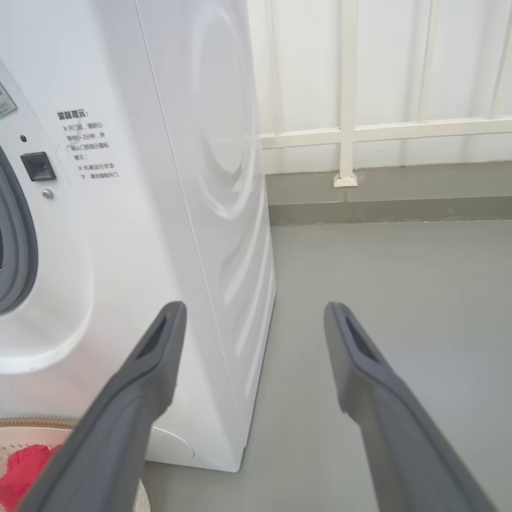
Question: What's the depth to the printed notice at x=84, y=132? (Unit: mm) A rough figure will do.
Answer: The camera is 221 mm from the printed notice at x=84, y=132.

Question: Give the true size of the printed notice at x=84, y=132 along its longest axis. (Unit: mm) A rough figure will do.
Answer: Roughly 46 mm.

